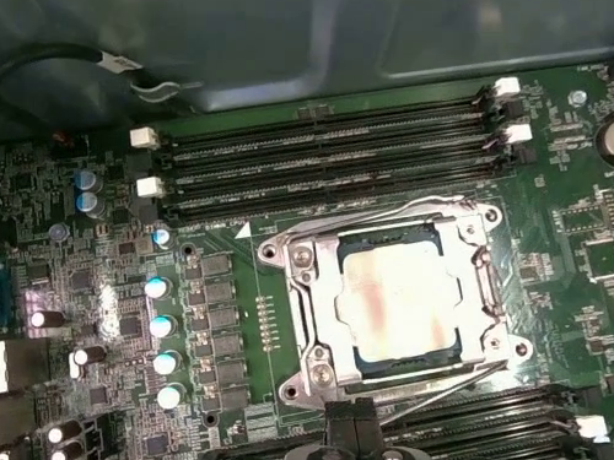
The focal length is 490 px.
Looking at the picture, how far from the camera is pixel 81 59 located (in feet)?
0.517

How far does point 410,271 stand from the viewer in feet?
0.627

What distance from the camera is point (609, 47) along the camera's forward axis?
0.690 ft

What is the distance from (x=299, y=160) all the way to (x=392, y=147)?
0.131 feet

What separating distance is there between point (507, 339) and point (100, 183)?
175 millimetres

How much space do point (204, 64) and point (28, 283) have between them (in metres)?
0.110

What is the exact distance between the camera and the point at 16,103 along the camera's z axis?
0.553ft

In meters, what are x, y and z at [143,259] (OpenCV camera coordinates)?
(-0.065, 0.012, 0.196)

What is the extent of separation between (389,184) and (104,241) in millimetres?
118

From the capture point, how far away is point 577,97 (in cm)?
21.2

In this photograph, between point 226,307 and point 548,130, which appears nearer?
point 226,307

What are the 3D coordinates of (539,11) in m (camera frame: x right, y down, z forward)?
(0.085, -0.079, 0.173)

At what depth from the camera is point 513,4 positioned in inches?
6.51

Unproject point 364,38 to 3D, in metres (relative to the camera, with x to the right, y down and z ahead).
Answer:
(0.021, -0.069, 0.175)

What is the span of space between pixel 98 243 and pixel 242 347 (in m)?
0.071

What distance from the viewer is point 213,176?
20.2 cm

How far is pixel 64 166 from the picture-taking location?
0.203m

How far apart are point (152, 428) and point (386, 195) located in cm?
13.0

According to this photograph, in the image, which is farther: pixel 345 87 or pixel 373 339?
pixel 345 87

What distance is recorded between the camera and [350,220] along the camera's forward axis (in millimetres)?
199

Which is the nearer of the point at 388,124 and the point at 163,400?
the point at 163,400
